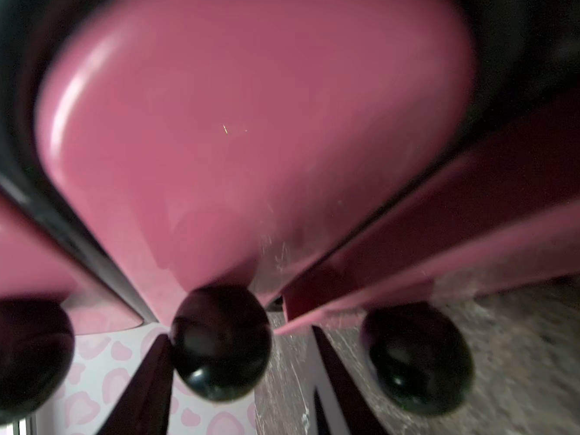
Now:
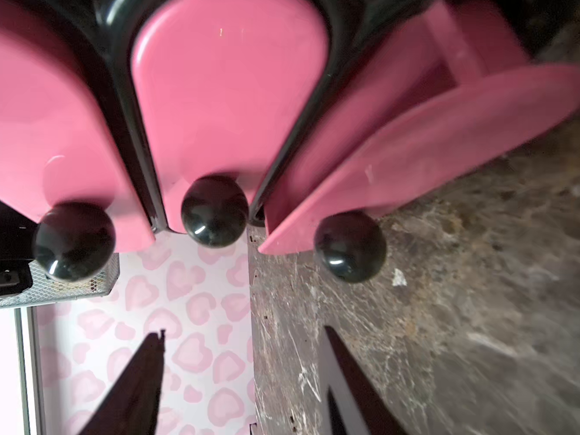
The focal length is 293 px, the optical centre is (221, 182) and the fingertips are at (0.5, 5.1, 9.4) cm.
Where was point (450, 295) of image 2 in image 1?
[485, 380]
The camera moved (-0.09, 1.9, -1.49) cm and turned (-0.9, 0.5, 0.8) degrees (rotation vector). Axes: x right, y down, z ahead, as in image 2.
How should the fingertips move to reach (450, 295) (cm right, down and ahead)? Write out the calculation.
In image 1: (485, 380)
Lens distortion: small
With the camera's turn undone = (485, 380) rotated by (0.9, -0.5, -0.8) degrees = (480, 368)
Disparity in y = 368 − 295 = 73 px
Pixels from centre = 368 − 182 = 186 px
Depth = (focal length × move down − pixels from centre × move ahead) / disparity = (293 × 1.9 − 186 × (-1.49)) / 73 = (556.7 − (-277.14)) / 73 = 833.84 / 73 = 11.4 cm
Right of the camera ≈ 8.9 cm
Down from the camera ≈ 4.1 cm
From the fingertips = (right, down, depth) − fingertips = (8.9, 4.1, 11.4) − (0.5, 5.1, 9.4) = (8.4, -1.0, 2.0) cm
Would the fingertips close on that exact spot? no
